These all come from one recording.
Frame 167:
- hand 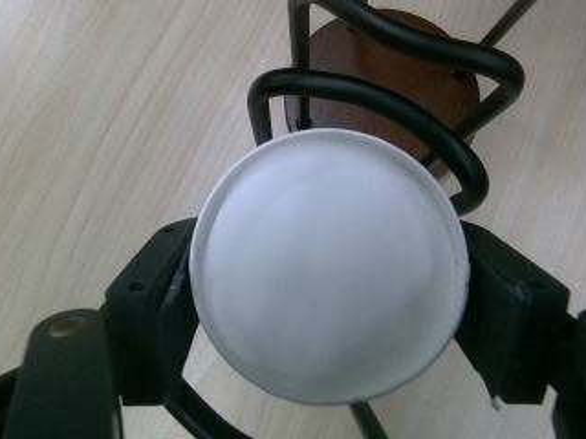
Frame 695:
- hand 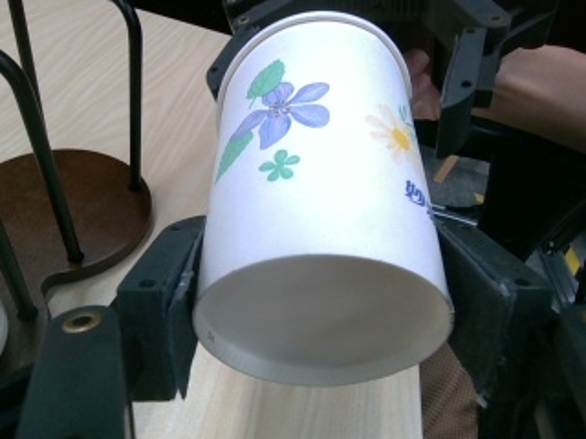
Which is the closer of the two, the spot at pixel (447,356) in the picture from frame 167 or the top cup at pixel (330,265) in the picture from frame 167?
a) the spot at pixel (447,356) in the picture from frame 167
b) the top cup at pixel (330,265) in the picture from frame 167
b)
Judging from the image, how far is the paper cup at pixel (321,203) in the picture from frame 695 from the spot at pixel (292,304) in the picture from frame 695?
0.7 inches.
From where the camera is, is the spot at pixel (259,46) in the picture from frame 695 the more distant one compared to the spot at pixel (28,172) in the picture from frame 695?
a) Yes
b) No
b)
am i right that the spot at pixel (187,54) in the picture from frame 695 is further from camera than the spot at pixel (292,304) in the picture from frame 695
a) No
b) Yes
b)
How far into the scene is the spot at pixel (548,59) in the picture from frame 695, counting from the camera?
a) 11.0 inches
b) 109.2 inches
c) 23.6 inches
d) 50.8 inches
a)
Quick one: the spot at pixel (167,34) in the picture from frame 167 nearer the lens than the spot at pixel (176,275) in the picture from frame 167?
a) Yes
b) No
b)
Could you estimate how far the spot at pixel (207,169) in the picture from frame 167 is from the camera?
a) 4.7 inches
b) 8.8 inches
b)
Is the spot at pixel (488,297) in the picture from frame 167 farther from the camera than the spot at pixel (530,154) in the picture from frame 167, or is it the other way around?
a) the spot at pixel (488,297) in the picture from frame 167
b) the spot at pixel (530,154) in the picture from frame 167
b)
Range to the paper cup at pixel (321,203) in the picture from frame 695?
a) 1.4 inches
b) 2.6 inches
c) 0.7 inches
b)
